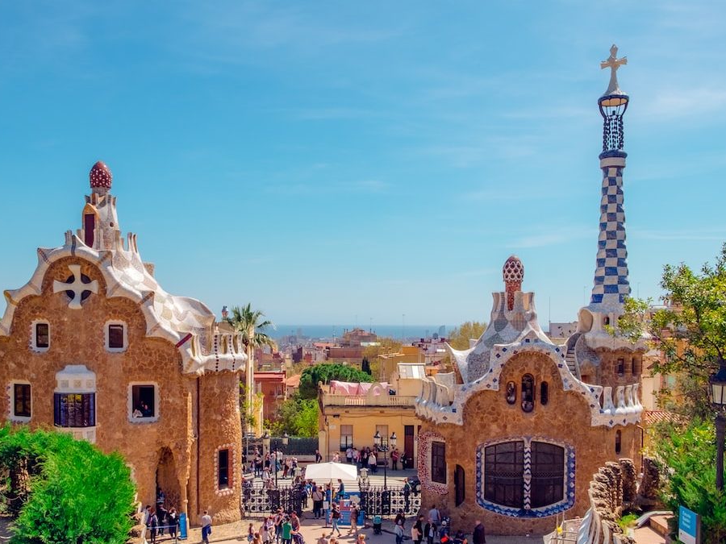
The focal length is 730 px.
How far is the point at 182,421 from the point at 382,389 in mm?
15195

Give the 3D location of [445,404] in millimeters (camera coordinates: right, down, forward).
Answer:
(2599, 4196, 23242)

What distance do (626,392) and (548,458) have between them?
10.9 ft

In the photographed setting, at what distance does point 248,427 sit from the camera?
36.9 m

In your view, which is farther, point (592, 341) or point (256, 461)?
point (256, 461)

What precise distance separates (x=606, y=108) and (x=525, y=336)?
867 cm

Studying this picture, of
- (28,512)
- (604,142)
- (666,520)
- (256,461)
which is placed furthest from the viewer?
(256,461)

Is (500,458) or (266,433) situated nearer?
(500,458)

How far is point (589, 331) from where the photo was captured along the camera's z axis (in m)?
25.0

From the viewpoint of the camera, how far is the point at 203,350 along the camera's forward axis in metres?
23.3

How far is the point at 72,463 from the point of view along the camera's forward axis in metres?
14.3

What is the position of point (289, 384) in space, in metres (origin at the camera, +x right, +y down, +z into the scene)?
(-6.70, 10.29, 67.10)

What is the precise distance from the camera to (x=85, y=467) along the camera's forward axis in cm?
1430

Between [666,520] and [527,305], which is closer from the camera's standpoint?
[666,520]

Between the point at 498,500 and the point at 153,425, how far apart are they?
10.8 m

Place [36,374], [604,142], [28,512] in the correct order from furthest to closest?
[604,142]
[36,374]
[28,512]

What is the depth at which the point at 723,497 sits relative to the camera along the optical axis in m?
12.7

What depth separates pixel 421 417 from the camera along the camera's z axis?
2461 cm

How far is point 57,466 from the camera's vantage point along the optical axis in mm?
13754

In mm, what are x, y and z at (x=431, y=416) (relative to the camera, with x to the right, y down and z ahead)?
(2188, 4595, 23445)

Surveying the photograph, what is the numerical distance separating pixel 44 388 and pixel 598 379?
57.4 ft

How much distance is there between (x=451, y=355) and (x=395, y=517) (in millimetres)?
5741

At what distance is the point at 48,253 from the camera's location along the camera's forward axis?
21299mm
